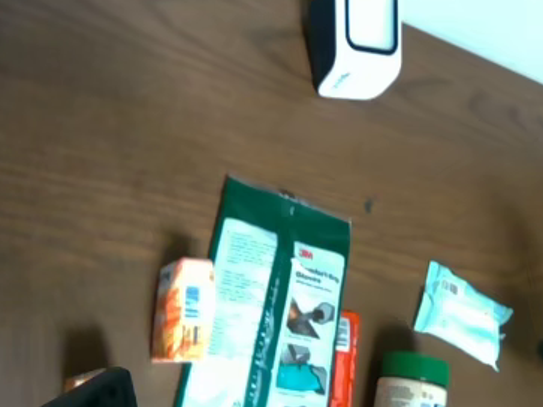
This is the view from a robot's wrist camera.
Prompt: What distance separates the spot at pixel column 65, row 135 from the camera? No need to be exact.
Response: approximately 41 cm

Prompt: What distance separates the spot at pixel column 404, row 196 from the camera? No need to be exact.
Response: approximately 56 cm

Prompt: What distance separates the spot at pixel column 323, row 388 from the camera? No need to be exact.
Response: approximately 43 cm

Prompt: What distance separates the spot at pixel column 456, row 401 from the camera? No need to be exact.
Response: approximately 51 cm

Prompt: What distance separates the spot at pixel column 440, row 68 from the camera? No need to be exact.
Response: approximately 65 cm

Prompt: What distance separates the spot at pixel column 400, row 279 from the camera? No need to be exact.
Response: approximately 52 cm

